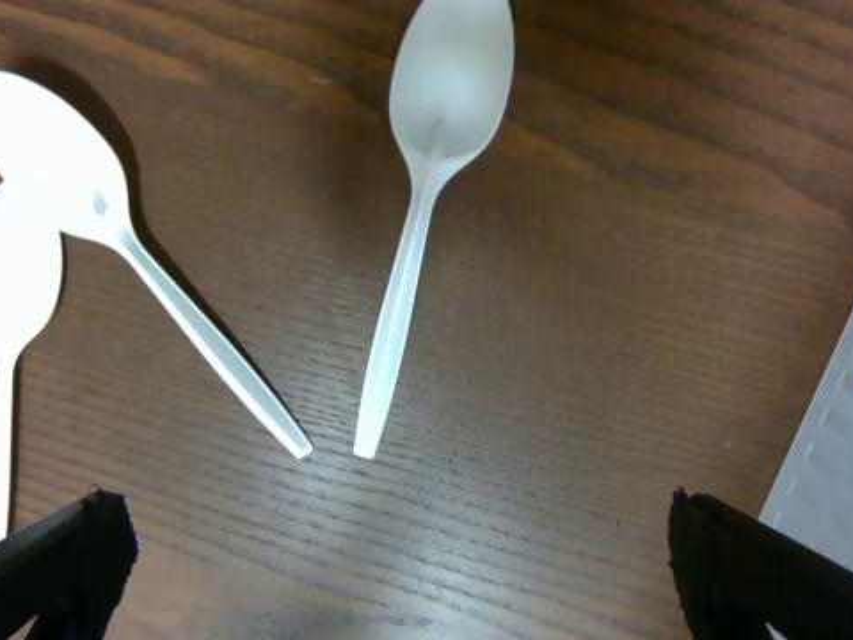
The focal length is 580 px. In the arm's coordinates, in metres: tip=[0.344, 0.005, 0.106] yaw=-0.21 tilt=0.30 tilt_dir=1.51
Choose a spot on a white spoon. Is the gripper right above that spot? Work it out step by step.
White spoon: pixel (11, 264)
Going straight down, the gripper lands at: (406, 363)
Error right in the picture: about -0.146 m
Error up in the picture: about 0.034 m
Picture right, in the arm's axes = (cos(yaw), sin(yaw)) = (cos(-0.21), sin(-0.21)) = (0.978, -0.208)
Picture up, in the arm's axes = (-sin(yaw), cos(yaw)) = (0.208, 0.978)
Move = error right * picture right + error up * picture up = -0.146 * (0.978, -0.208) + 0.034 * (0.208, 0.978) = (-0.136, 0.064) m
New position = tip + move = (0.344, 0.005) + (-0.136, 0.064) = (0.208, 0.069) m
Distance to move = sqrt((-0.136)^2 + 0.064^2) = 0.150 m
Lined up (within 0.02 m)? 0.150 >= 0.02, so no
